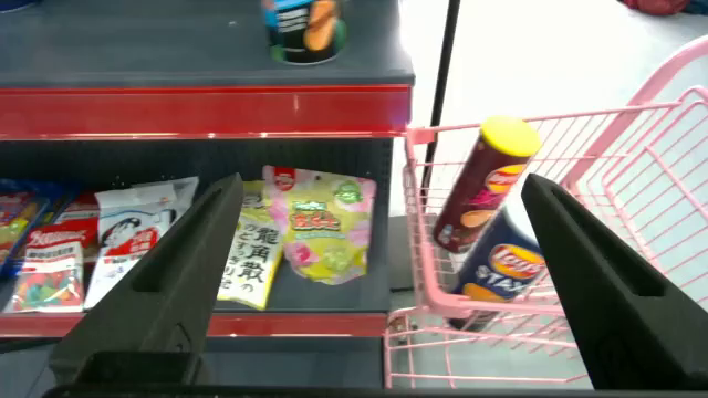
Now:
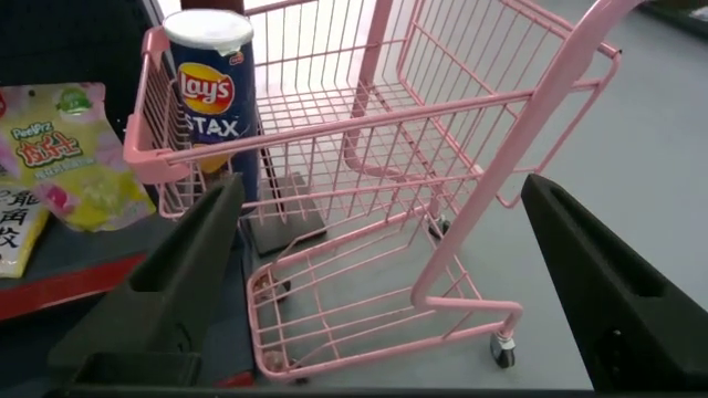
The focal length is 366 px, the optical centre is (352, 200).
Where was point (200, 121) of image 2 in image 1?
[496, 276]
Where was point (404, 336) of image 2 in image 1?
out of view
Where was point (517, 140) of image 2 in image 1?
out of view
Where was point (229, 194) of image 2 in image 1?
on the gripper
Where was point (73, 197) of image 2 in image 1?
[314, 256]
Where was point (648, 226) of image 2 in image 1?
out of view
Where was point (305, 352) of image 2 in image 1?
out of view
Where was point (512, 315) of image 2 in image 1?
out of view
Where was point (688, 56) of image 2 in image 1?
out of view
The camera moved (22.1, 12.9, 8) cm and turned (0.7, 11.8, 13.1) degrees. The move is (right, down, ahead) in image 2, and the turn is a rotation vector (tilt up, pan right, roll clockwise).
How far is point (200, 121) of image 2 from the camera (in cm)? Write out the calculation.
Match in image 1: (496, 276)
Lens distortion: small
Corrected for the turn = (496, 276) rotated by (-0.7, -11.8, -13.1) degrees = (428, 252)
Disparity in x = 428 - 200 = 228 px
Pixels from centre = 428 - 352 = 76 px
Depth = (focal length * move right - pixels from centre * move ahead) / disparity = (366 * 22.1 - 76 * 8) / 228 = (8088.6 - 608) / 228 = 7480.6 / 228 = 32.8 cm
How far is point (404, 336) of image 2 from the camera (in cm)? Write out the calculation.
Match in image 1: out of view, so can't triangulate
Depth: about 96.2 cm
